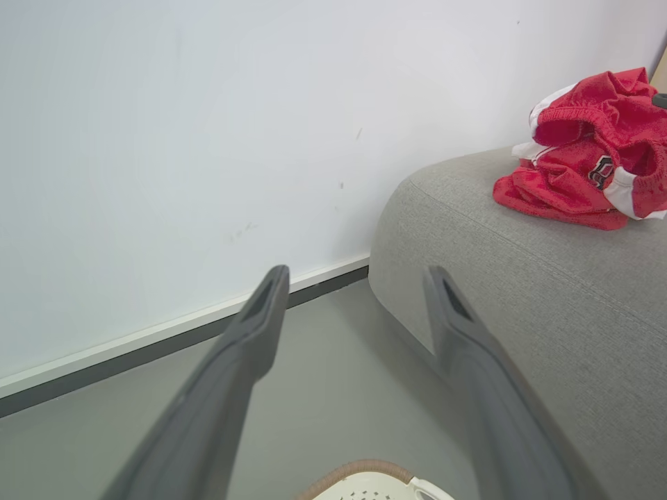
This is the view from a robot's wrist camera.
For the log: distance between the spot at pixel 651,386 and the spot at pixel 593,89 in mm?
311
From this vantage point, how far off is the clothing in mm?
346
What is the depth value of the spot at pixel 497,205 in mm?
425
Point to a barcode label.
Barcode label not visible
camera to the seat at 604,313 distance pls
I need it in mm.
314
